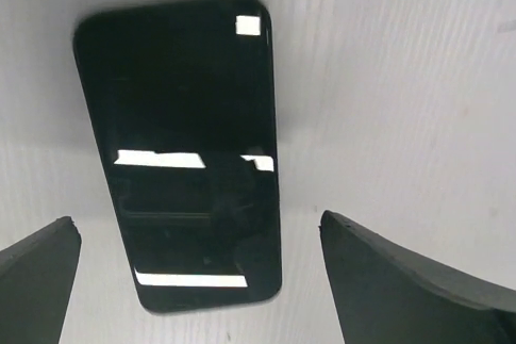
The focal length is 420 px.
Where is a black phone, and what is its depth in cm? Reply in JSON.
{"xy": [177, 74], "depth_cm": 15.4}
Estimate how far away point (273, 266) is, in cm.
20.0
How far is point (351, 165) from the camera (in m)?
0.184
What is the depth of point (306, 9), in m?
0.151
